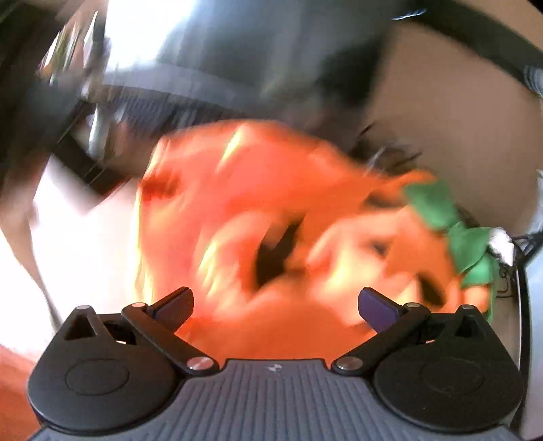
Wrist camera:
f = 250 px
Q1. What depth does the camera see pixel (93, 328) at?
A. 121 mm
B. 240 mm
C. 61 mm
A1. C

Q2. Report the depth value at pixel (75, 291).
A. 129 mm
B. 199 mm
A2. B

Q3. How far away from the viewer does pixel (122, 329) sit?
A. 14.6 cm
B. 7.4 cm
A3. B

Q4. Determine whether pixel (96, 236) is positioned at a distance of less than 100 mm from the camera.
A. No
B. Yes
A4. A

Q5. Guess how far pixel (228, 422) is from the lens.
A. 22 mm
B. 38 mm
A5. B

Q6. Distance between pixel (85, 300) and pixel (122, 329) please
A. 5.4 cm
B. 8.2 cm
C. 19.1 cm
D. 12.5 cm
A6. C

